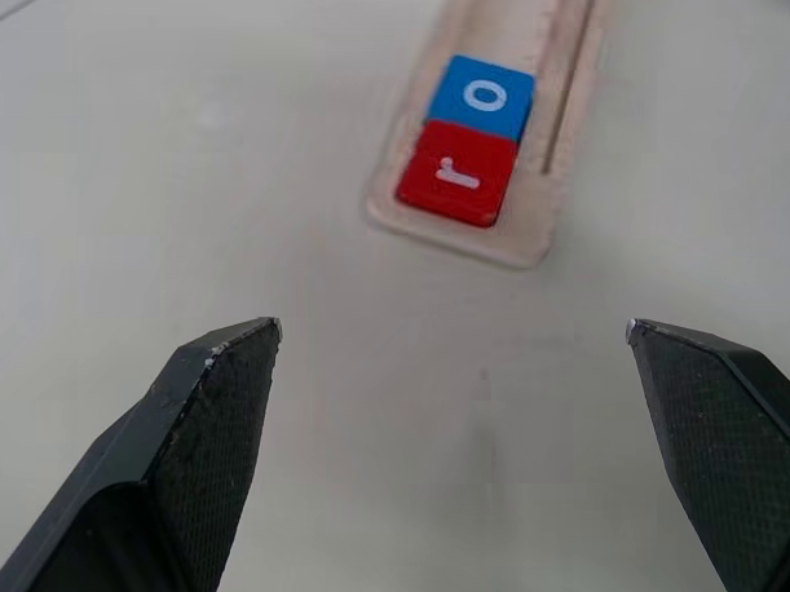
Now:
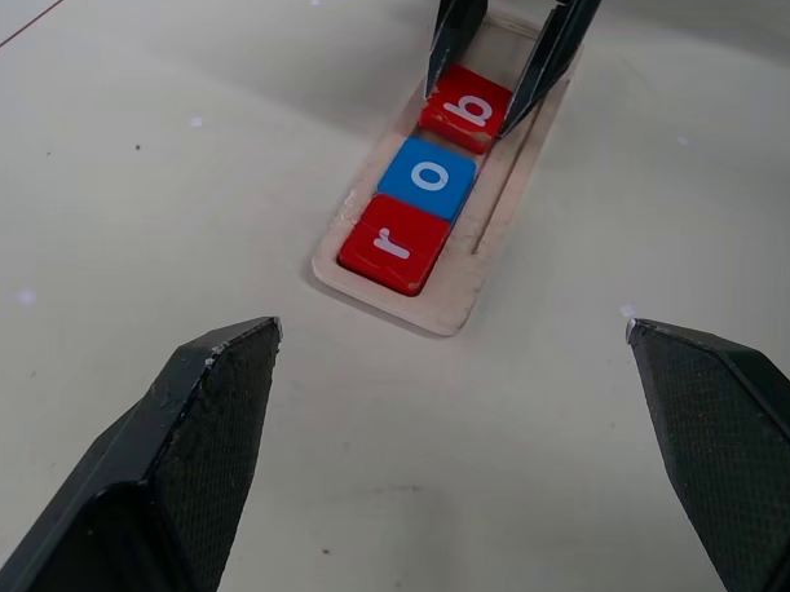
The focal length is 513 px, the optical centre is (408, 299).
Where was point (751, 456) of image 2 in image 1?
on the gripper
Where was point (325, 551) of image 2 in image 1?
[486, 384]
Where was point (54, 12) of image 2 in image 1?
out of view
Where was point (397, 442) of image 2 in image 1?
[565, 298]
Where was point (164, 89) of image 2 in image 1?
out of view
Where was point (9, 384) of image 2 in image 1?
[196, 190]
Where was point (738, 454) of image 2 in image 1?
on the gripper
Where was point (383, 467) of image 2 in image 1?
[549, 318]
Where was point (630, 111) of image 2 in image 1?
out of view
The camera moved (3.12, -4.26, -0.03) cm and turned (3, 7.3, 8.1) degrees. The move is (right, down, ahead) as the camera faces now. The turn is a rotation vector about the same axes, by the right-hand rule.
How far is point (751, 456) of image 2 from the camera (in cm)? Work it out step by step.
Match in image 1: it moves with the camera, so can't triangulate
Depth by eye ≈ 6.7 cm
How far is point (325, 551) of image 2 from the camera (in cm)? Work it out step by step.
Match in image 1: (486, 384)
Lens distortion: small
With the camera's turn undone = (486, 384) rotated by (-3, -7.3, -8.1) degrees = (434, 403)
Shift in y = 403 - 551 = -148 px
Pixels from centre = 403 - 299 = 104 px
Depth = (focal length × move down - pixels from centre × move ahead) / shift = (513 × (-4.26) - 104 × (-0.03)) / (-148) = (-2185.38 - (-3.12)) / (-148) = -2182.26 / (-148) = 14.7 cm
